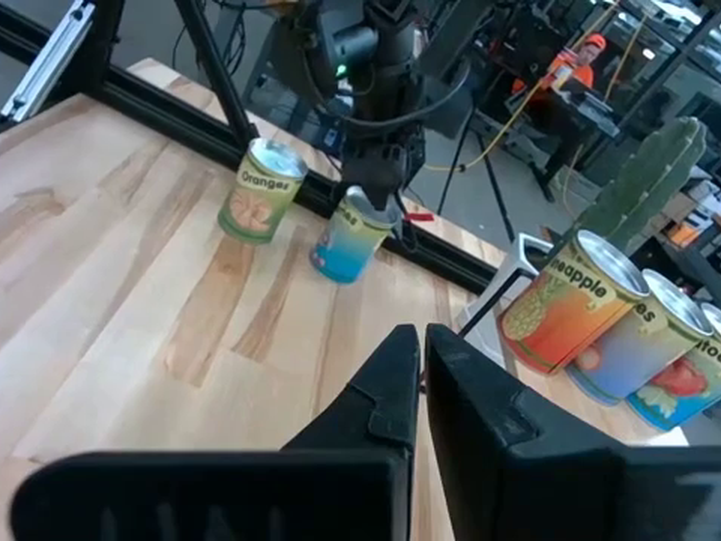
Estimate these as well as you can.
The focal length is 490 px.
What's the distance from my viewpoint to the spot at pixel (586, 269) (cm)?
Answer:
Approx. 33.9 centimetres
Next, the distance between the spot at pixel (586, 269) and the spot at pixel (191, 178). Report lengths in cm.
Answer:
Approx. 45.4 centimetres
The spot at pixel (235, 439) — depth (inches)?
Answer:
Approx. 15.0 inches
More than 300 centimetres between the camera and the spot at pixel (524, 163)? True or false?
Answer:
True
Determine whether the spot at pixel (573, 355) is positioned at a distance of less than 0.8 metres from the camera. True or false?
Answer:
True
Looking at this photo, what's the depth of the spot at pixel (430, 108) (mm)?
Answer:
Approx. 448 millimetres
